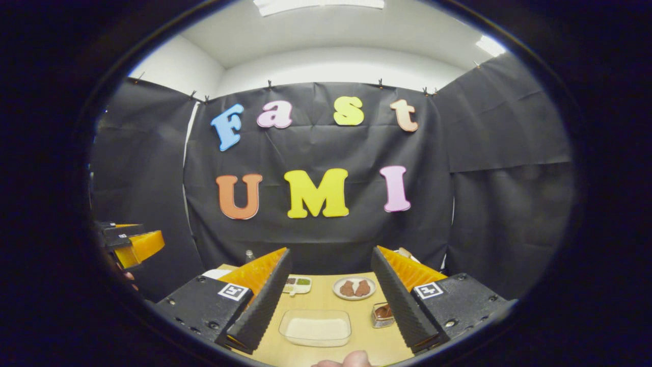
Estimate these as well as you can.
The depth of the surface at (201, 145) is 31.1 in.
The z-distance from the camera to the surface at (352, 184) is 37.3 in.
The distance between the lens and the surface at (407, 227) is 36.5 in.
